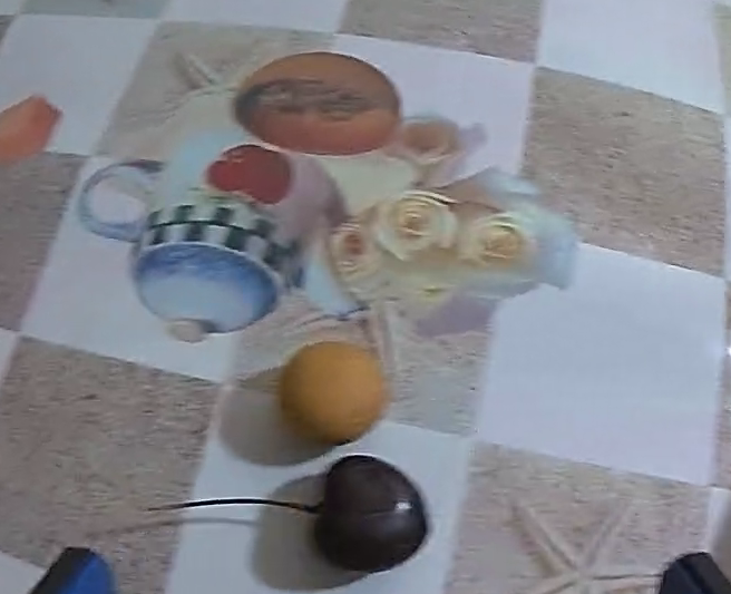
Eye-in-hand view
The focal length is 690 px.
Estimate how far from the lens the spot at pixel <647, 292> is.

approximately 17.9 centimetres

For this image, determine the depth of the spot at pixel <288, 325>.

approximately 18.0 centimetres

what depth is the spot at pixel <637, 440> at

approximately 16.4 centimetres

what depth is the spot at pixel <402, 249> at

approximately 18.6 centimetres

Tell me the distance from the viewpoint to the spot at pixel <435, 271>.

approximately 18.3 centimetres

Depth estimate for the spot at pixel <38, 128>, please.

approximately 20.9 centimetres

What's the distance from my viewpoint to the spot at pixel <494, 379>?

approximately 17.2 centimetres

